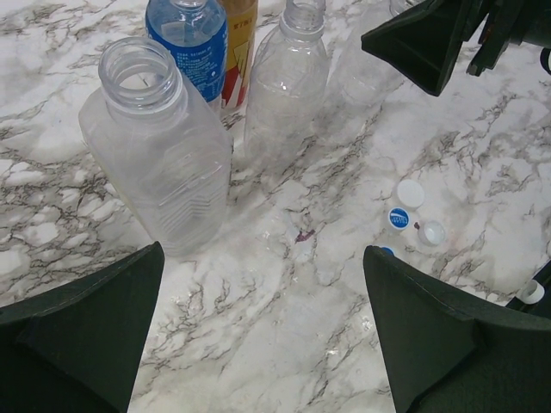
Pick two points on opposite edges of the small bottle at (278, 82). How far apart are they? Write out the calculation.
Real span ≈ 6.2 cm
Endpoints: (251, 77), (323, 92)
Span in pixels = √((323 − 251)² + (92 − 77)²) = 74 px
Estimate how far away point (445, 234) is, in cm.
42.6
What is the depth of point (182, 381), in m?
0.32
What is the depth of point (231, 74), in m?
0.36
